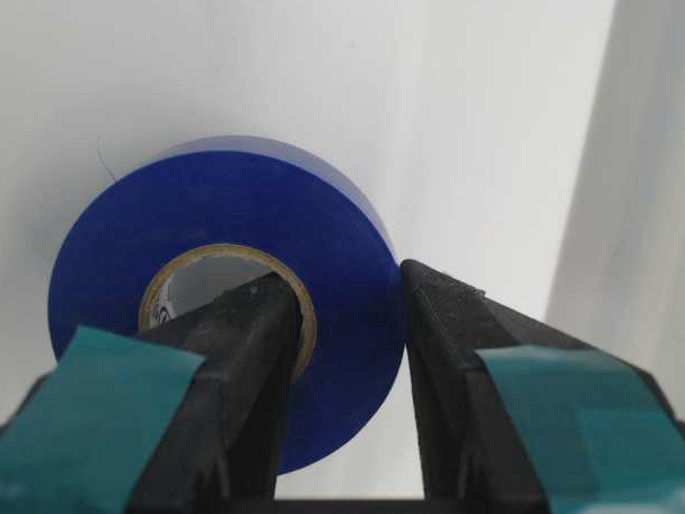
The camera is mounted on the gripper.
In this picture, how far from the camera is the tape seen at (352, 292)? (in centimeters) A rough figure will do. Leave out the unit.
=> 14
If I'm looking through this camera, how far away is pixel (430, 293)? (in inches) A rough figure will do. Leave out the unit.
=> 5
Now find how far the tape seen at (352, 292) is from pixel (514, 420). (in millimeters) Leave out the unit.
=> 71
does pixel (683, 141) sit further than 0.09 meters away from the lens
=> Yes
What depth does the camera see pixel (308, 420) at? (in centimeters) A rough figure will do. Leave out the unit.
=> 15
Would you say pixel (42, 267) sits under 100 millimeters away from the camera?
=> No
